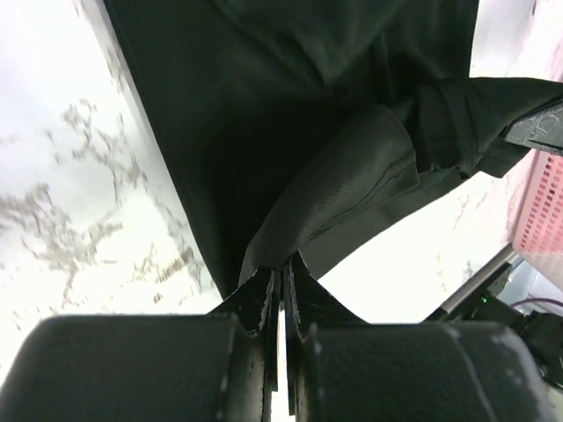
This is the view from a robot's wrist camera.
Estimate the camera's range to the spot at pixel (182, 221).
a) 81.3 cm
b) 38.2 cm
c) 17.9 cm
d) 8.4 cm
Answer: c
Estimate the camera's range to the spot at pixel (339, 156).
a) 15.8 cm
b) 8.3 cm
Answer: a
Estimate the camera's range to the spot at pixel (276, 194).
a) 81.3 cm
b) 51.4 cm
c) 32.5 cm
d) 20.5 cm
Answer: d
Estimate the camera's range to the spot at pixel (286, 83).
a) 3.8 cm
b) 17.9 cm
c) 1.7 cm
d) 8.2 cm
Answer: b
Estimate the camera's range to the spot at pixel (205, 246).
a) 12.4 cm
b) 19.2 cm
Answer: b
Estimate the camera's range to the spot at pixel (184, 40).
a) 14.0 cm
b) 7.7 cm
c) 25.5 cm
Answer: a
